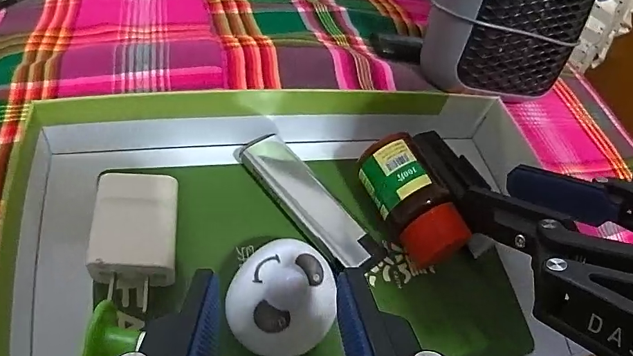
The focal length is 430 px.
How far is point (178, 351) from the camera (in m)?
0.081
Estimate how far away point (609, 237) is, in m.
0.213
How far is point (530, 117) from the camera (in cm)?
27.9
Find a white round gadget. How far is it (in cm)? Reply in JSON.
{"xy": [281, 298], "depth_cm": 14.1}
